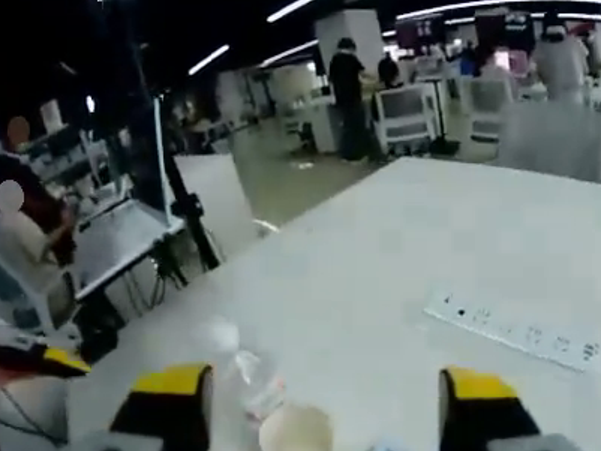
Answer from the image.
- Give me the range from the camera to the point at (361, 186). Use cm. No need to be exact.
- 92cm or so.
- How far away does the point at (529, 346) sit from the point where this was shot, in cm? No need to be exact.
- It's about 30cm away.
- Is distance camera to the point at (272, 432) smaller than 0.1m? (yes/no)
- no
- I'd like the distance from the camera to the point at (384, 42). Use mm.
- It's about 5241mm away.
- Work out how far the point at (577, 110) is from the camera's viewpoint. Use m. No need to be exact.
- 0.71m.
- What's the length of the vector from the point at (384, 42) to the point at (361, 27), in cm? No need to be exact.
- Around 56cm, point to point.
